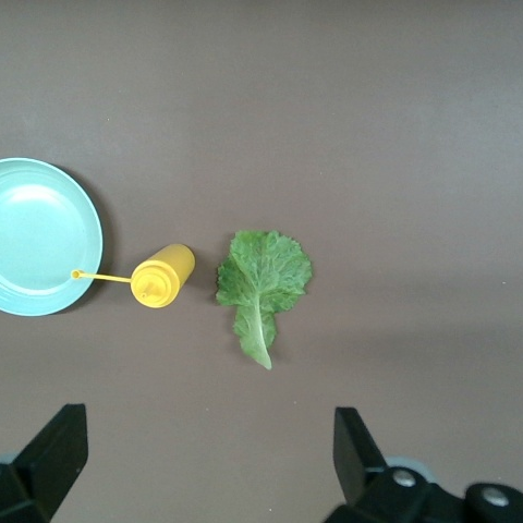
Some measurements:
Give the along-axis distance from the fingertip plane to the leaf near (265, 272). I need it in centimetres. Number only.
36.7
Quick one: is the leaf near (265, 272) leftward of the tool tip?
no
